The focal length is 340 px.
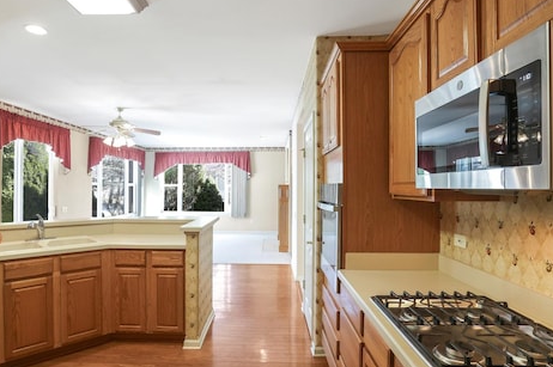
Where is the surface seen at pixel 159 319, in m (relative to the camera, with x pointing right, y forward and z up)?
(-1.04, 2.94, -1.22)

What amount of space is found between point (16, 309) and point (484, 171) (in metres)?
3.08

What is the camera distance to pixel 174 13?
235 centimetres

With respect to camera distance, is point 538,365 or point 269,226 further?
point 269,226

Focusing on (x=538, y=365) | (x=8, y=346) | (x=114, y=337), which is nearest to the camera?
(x=538, y=365)

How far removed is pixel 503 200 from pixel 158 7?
228cm

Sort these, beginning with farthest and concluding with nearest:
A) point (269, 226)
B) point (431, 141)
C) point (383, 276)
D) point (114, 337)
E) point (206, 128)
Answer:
point (269, 226) > point (206, 128) > point (114, 337) > point (383, 276) > point (431, 141)

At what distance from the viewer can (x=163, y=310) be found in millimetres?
2936

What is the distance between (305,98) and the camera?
3748 millimetres

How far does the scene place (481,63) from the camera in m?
1.11

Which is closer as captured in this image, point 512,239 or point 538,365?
point 538,365

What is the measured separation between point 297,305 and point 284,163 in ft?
19.2

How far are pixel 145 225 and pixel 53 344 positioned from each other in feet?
4.31

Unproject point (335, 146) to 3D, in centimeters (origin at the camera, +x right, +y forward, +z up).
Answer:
(38, 229, 24)

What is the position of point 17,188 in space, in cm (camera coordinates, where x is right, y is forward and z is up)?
(-390, 494, -8)

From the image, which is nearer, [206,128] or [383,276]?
[383,276]

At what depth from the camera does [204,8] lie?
2.30 meters

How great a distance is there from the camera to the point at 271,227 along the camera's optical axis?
31.3 ft

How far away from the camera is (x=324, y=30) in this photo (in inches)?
106

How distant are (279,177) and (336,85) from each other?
7.27 metres

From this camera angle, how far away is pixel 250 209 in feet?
31.2

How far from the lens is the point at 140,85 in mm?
3903

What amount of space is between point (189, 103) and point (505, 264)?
13.6 feet
